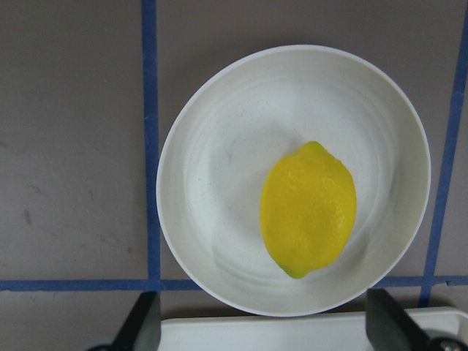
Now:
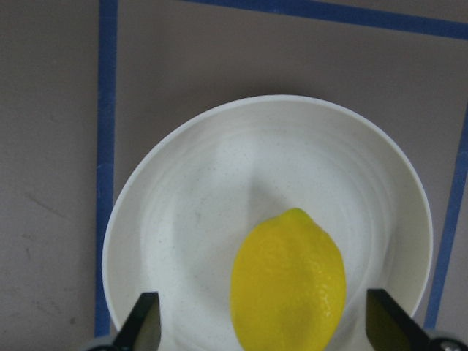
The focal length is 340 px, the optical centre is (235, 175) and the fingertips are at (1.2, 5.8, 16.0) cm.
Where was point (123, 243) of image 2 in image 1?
[171, 179]
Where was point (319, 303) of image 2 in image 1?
[334, 210]
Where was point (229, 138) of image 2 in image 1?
[253, 87]
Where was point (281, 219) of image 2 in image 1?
[300, 150]
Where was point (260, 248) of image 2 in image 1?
[285, 172]
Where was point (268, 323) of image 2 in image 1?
[294, 229]
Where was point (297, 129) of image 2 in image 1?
[310, 77]
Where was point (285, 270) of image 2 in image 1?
[306, 185]
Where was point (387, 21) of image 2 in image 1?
out of view
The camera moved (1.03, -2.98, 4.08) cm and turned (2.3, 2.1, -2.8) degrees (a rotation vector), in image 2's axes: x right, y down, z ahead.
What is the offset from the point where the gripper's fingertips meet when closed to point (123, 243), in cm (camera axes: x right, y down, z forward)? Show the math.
In image 1: (171, 179)
Lens distortion: small
With the camera's turn undone = (171, 179) rotated by (-2.3, -2.1, 2.8) degrees = (157, 189)
Shift in y = 189 - 243 = -54 px
Pixels from centre = 189 - 175 = 14 px
Depth = (focal length * move down - pixels from centre * move ahead) / shift = (340 * (-2.98) - 14 * 4.08) / (-54) = (-1013.2 - 57.12) / (-54) = -1070.32 / (-54) = 19.8 cm
Right of the camera = (x - centre x) * depth / focal length = (123 - 235) * 19.8 / 340 = -6.5 cm
Down from the camera = (y - centre y) * depth / focal length = (243 - 175) * 19.8 / 340 = 4.0 cm
Offset = (right, down, depth) - fingertips = (-6.5, 4.0, 19.8) - (1.2, 5.8, 16.0) = (-7.7, -1.8, 3.8) cm
Between the fingers? no
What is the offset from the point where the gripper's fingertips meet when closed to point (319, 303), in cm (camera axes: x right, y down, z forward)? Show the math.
In image 1: (334, 210)
Lens distortion: small
With the camera's turn undone = (334, 210) rotated by (-2.3, -2.1, 2.8) degrees = (319, 228)
Shift in y = 228 - 303 = -75 px
Pixels from centre = 228 - 175 = 53 px
Depth = (focal length * move down - pixels from centre * move ahead) / shift = (340 * (-2.98) - 53 * 4.08) / (-75) = (-1013.2 - 216.24) / (-75) = -1229.44 / (-75) = 16.4 cm
Right of the camera = (x - centre x) * depth / focal length = (319 - 235) * 16.4 / 340 = 4.1 cm
Down from the camera = (y - centre y) * depth / focal length = (303 - 175) * 16.4 / 340 = 6.2 cm
Offset = (right, down, depth) - fingertips = (4.1, 6.2, 16.4) - (1.2, 5.8, 16.0) = (2.9, 0.4, 0.4) cm
Between the fingers? maybe
